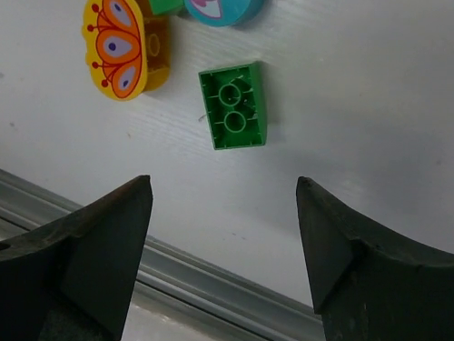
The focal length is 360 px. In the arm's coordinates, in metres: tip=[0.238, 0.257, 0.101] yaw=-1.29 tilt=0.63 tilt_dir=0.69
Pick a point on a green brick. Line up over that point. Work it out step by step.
Green brick: at (231, 89)
Where the gripper would land: (258, 141)
Gap right in the image ≈ -0.018 m
Gap up in the image ≈ 0.028 m
Image right, in the arm's axes = (cos(yaw), sin(yaw)) = (cos(-1.29), sin(-1.29)) = (0.277, -0.961)
Image up, in the arm's axes = (-sin(yaw), cos(yaw)) = (0.961, 0.277)
Move = gap right * image right + gap up * image up = -0.018 * (0.277, -0.961) + 0.028 * (0.961, 0.277) = (0.022, 0.025) m
Target = tip + move = (0.238, 0.257) + (0.022, 0.025) = (0.260, 0.282) m
Distance to move = sqrt(0.022^2 + 0.025^2) = 0.033 m
Lined up before moving (within 0.02 m)? 0.033 >= 0.02, so no
